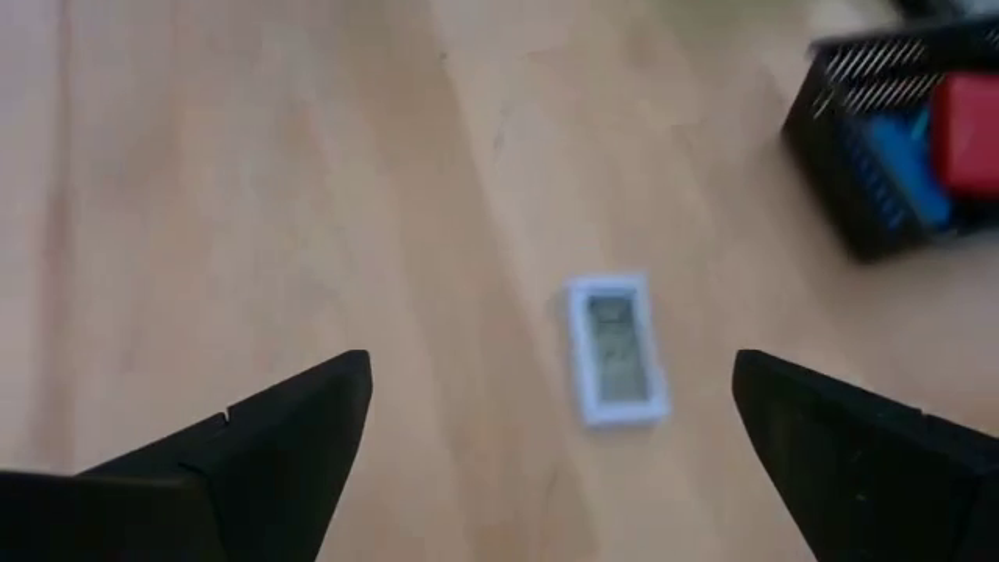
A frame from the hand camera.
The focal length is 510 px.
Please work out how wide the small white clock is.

Somewhere near 3.6 centimeters.

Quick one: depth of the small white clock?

Roughly 20.7 centimeters.

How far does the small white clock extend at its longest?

around 6.3 centimeters

